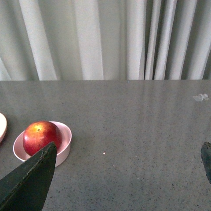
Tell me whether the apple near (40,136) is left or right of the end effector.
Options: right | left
left

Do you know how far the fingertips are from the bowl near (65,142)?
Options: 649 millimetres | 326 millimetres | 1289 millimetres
326 millimetres

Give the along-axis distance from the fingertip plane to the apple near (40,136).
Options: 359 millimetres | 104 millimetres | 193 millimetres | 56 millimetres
193 millimetres

